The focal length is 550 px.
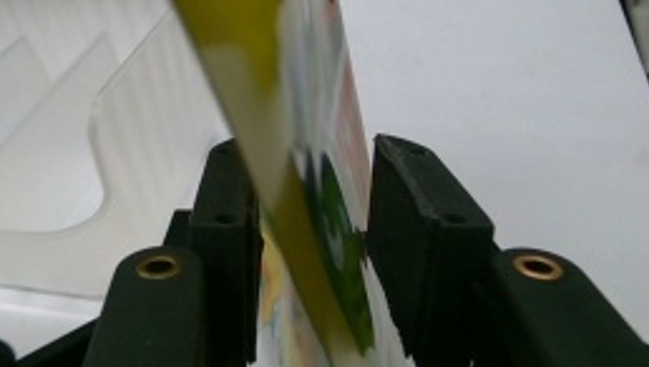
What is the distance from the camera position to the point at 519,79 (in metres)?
0.316

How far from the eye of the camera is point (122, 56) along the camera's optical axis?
0.963 feet

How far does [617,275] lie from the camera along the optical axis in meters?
0.219

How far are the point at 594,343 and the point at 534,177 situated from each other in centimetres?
21.2

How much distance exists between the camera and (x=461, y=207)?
0.267 ft

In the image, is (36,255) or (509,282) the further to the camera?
(36,255)

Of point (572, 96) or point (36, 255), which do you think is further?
point (572, 96)

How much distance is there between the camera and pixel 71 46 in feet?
0.984

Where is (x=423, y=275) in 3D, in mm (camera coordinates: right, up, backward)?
(14, -13, -79)

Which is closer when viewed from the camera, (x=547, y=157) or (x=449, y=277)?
(x=449, y=277)

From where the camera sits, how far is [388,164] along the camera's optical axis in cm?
9.5

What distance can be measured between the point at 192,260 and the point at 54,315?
189mm

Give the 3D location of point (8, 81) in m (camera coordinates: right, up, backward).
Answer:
(-0.176, 0.057, -0.285)

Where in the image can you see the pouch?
(290, 86)

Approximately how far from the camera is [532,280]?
7.0cm

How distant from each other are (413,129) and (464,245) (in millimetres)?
221

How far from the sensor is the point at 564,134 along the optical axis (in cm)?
27.9
